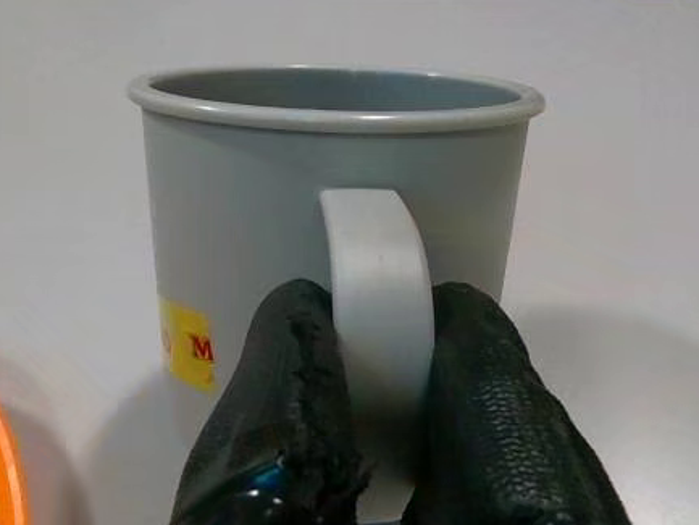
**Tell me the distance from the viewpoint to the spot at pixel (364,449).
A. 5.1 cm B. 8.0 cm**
B.

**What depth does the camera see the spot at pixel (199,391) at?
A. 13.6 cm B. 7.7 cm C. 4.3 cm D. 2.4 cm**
A.

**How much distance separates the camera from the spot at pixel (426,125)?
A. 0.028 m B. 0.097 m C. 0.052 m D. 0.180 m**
B.

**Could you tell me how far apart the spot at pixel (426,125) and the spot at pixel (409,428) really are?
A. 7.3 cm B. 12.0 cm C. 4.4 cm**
C.

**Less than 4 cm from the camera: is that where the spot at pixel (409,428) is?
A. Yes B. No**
B.

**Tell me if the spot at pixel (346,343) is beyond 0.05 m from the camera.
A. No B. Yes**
B.

